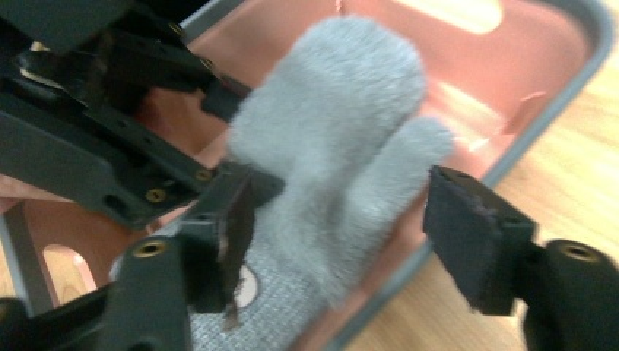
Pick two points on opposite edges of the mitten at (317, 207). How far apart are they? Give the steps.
True size ≈ 9.4 cm
Opposite edges: (228, 144), (378, 251)
Size in pixels = √((378 - 228)² + (251 - 144)²) = 184 px
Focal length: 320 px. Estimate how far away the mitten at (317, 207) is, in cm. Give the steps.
Distance from the camera = focal length · true size / size in pixels = 320 · 9.4 / 184 = 16.3 cm
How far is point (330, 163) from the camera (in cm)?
15.6
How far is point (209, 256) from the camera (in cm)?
7.1
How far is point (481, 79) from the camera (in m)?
0.205
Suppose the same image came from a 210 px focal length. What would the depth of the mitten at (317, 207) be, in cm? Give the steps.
Distance from the camera = focal length · true size / size in pixels = 210 · 9.4 / 184 = 10.7 cm
